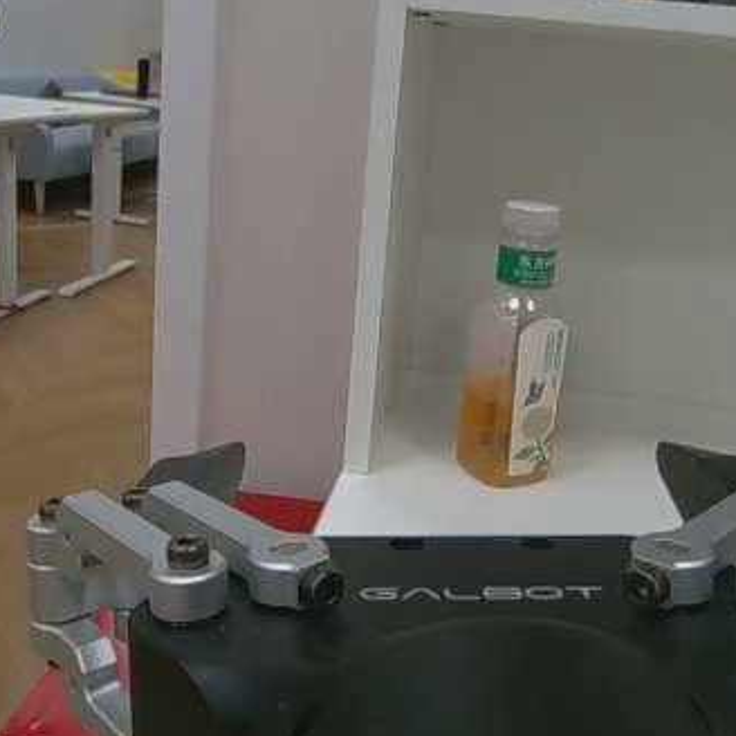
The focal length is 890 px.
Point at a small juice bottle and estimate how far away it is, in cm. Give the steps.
Pixel: (517, 333)
Edge pixels: (501, 486), (533, 203)
Size in the image = √((533 - 501)² + (486 - 203)²) = 285 px
Actual size ≈ 20.4 cm
Depth = focal length · actual size / size in the image = 890 · 20.4 / 285 = 63.7 cm
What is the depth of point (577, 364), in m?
0.847
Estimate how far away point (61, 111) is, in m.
3.589
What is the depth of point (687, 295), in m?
0.822
